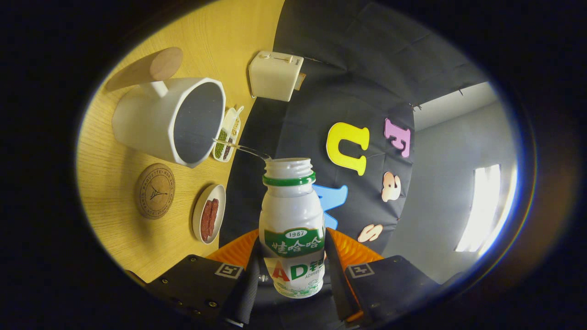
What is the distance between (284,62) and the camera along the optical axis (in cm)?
38.6

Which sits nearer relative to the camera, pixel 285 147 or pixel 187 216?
pixel 187 216

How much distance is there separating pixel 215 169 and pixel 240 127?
0.356m

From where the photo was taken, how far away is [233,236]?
0.729m

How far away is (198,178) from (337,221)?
0.831 m

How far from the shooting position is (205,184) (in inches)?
14.65

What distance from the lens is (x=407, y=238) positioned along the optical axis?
108.7 centimetres

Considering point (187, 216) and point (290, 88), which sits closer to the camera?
point (187, 216)

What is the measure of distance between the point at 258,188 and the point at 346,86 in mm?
1053

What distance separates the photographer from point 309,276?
0.328ft

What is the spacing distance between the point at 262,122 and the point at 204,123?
2.421 feet

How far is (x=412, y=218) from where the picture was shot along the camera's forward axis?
1126mm

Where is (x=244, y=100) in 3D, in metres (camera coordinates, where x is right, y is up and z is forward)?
(-0.233, 0.356, 0.565)

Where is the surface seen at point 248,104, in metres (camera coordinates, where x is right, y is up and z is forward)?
(-0.249, 0.388, 0.669)

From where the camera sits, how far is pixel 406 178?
41.73 inches

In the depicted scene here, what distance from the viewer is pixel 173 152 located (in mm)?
70

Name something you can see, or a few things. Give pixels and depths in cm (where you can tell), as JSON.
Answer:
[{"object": "light wooden table", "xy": [114, 183]}, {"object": "narrow white divided tray", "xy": [231, 134], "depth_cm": 47.8}, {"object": "small round white dish", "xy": [208, 213], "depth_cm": 34.0}, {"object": "boxy cream-white plastic toaster", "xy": [275, 76], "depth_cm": 45.4}]

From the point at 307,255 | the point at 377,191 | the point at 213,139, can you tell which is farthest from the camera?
the point at 377,191
